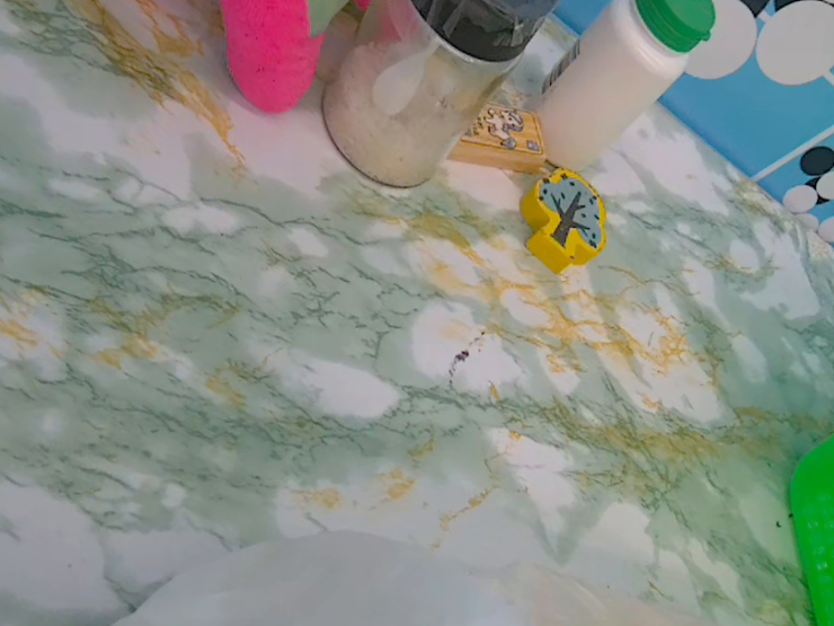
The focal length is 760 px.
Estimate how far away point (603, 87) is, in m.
0.395
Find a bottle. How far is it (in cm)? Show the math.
Location: (624, 59)
Edge pixels: (585, 31), (657, 100)
Span in pixels = √((657 − 585)² + (100 − 31)²) = 100 px
Actual span ≈ 4.9 cm
Depth = focal length × actual span / span in pixels = 760 × 4.9 / 100 = 37.2 cm
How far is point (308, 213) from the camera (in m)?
0.344
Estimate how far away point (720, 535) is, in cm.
41.7
